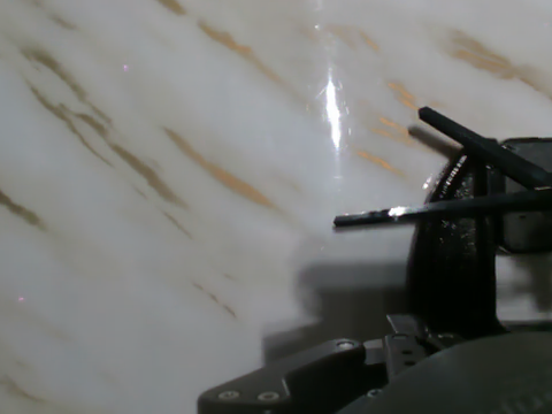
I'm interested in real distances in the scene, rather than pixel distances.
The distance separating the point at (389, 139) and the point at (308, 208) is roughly 2.2in.
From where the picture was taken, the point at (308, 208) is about 11.0in away.
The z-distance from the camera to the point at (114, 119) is 11.3in.
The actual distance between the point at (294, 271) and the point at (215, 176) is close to 2.6in.
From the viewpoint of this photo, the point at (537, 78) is 10.5in away.
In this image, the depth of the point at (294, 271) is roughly 11.0in.
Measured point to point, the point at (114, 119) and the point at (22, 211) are 2.8in apart.
